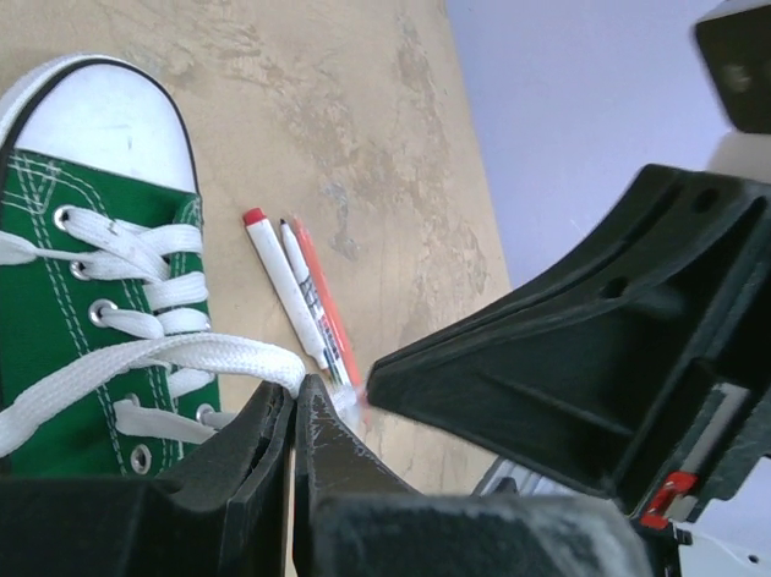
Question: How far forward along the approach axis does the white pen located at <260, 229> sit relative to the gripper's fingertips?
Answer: 145 millimeters

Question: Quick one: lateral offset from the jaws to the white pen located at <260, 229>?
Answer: left by 28 millimeters

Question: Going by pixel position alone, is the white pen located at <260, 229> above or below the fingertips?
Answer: above

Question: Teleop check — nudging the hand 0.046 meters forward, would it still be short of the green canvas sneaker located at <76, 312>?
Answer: no

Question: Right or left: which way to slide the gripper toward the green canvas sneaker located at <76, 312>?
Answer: left

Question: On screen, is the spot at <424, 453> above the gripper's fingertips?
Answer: no

